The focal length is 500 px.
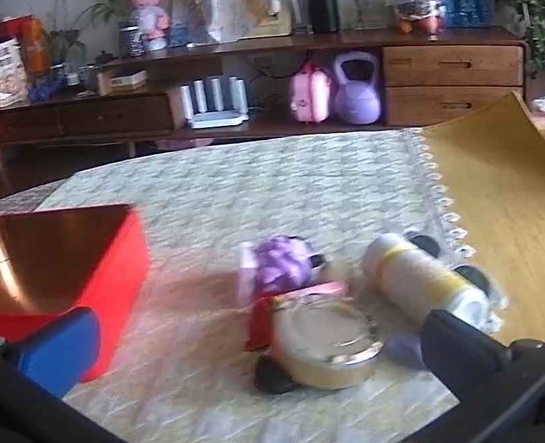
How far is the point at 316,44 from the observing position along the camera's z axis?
175.5cm

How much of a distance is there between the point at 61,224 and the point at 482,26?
6.054 ft

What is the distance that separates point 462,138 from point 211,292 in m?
0.46

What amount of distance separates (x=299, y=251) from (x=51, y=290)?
0.26m

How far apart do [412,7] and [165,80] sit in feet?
3.44

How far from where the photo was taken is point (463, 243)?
46.1 centimetres

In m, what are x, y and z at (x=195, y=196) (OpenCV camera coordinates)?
(-0.098, -0.031, 0.632)

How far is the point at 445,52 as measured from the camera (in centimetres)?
160.5

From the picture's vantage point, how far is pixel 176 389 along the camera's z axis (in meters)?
0.34

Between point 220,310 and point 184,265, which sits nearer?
point 220,310

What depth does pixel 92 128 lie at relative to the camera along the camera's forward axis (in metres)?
2.10

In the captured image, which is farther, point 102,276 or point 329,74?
point 329,74

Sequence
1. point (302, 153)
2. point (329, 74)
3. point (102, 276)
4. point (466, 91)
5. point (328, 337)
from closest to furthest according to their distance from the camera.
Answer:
point (328, 337)
point (102, 276)
point (302, 153)
point (466, 91)
point (329, 74)

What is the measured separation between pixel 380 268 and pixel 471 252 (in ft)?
0.38

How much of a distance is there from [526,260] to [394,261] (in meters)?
0.15

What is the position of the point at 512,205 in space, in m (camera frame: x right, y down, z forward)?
(0.266, -0.016, 0.515)

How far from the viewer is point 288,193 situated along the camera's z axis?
1.987 feet

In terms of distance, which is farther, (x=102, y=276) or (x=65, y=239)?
(x=65, y=239)

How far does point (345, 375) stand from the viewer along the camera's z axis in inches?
12.22

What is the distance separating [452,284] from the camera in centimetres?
33.2

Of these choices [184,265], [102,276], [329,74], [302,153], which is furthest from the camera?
[329,74]

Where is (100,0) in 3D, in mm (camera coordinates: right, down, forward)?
(-817, -1042, 2132)

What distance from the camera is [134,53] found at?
6.684ft
